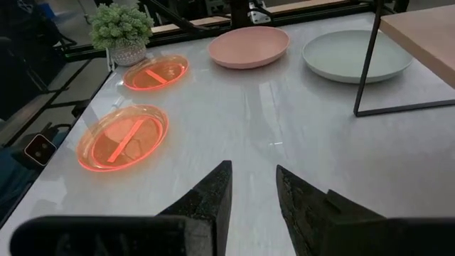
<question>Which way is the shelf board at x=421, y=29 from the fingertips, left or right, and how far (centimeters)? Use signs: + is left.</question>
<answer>-18.1</answer>
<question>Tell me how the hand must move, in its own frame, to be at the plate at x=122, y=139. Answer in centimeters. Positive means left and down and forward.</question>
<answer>(19.9, 10.2, 27.7)</answer>
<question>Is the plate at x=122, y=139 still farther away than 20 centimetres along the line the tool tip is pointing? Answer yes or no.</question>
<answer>Yes.</answer>
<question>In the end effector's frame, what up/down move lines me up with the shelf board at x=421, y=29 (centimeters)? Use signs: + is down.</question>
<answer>-6.9</answer>
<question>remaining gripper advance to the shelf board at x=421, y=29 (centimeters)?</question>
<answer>15.6</answer>
